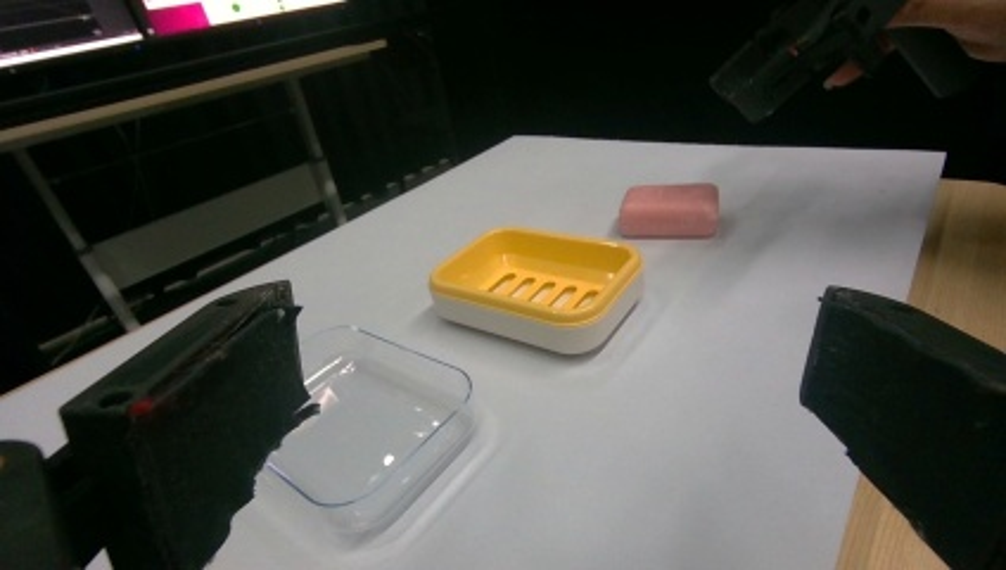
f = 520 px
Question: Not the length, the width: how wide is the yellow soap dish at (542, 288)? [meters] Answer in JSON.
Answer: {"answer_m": 0.137}

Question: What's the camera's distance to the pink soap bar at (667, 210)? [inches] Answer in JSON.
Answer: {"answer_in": 16.2}

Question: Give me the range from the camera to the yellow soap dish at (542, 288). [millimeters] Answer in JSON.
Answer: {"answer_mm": 372}

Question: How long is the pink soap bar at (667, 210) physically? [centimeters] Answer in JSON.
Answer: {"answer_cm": 7.4}

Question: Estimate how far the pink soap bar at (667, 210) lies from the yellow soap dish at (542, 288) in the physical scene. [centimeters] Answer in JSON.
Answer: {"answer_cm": 12.7}

